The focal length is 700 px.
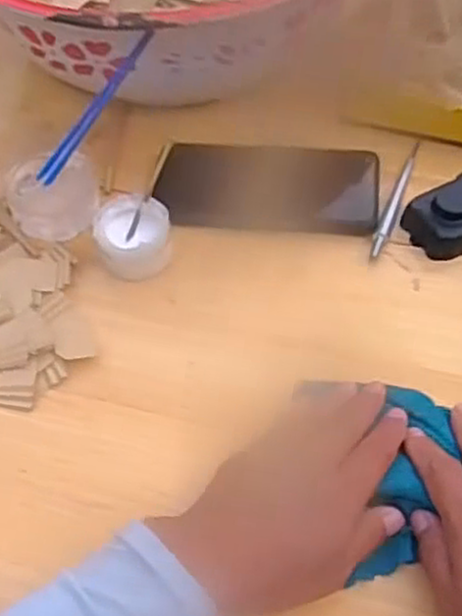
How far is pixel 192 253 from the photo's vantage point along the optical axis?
0.499 m

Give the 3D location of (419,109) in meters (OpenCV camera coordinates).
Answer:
(0.134, -0.137, 0.535)

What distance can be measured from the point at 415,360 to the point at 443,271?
0.247 feet

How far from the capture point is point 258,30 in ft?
1.707

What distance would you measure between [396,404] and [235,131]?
25.6 cm

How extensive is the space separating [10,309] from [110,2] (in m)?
0.304

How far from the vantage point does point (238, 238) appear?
513 mm

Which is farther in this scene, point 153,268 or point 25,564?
point 153,268

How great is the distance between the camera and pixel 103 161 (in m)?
0.559

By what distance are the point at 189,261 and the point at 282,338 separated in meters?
0.088

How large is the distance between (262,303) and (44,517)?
0.197 metres

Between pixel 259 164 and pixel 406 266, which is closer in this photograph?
pixel 406 266

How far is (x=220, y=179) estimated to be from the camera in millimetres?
566

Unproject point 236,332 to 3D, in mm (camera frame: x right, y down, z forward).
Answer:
(4, 18, 462)

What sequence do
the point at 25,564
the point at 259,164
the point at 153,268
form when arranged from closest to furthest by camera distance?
1. the point at 25,564
2. the point at 153,268
3. the point at 259,164

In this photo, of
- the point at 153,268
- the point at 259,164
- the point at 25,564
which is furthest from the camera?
the point at 259,164

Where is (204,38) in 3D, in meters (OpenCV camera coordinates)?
(-0.018, -0.175, 0.509)

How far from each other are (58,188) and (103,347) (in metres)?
0.128

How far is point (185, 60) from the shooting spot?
52.0 cm

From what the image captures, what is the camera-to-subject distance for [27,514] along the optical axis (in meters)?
0.384

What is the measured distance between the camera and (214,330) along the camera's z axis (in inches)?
18.21

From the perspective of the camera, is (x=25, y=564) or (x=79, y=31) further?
(x=79, y=31)

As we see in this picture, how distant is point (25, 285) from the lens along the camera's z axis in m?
0.479
